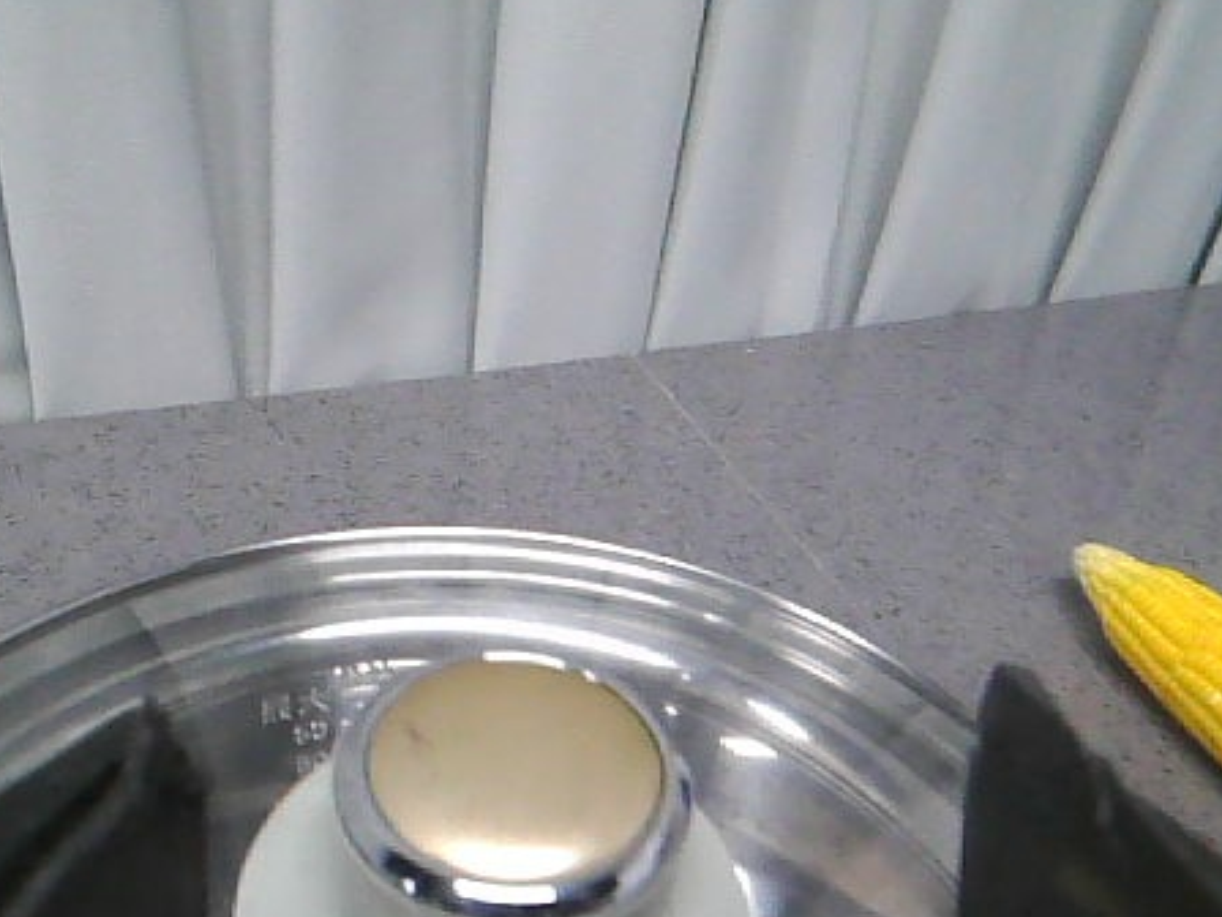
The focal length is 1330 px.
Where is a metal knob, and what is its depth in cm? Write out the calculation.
Position in the image: (511, 792)
Endpoints: (345, 835), (683, 835)
Apparent span = 683 − 345 = 338 px
True span ≈ 4.2 cm
Distance = focal length × true span ÷ apparent span = 1330 × 4.2 ÷ 338 = 16.5 cm
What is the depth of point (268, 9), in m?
0.49
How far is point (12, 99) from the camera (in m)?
0.46
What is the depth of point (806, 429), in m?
0.62
